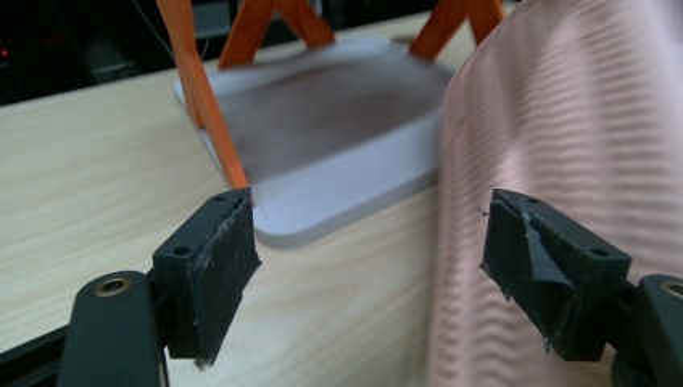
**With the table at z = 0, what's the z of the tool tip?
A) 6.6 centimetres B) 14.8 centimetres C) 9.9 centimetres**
A

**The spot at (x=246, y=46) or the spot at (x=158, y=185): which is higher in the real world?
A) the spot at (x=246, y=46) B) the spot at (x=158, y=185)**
A

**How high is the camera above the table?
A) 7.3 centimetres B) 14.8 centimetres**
B

